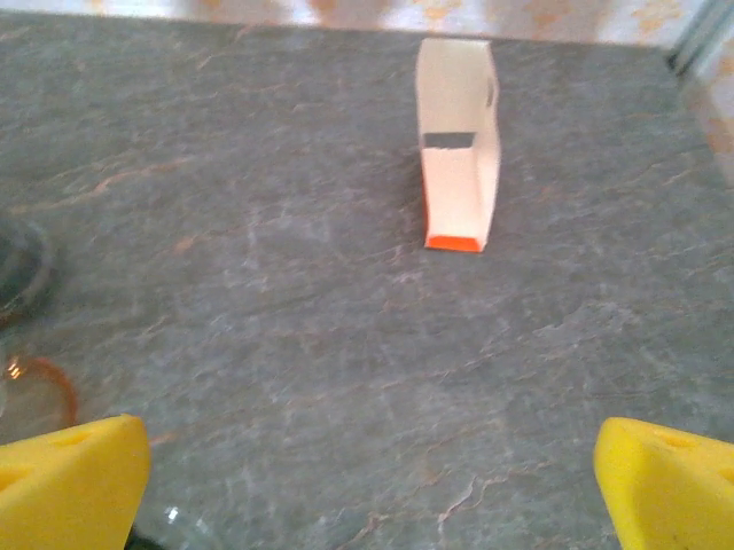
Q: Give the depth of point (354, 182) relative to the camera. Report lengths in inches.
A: 18 inches.
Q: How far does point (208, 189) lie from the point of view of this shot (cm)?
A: The depth is 44 centimeters.
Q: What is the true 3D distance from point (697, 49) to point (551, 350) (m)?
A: Estimated: 0.50 meters.
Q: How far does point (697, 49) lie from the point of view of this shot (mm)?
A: Approximately 587 millimeters.
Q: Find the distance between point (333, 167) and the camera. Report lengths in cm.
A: Depth: 46 centimeters.
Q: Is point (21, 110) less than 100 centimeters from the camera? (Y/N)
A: Y
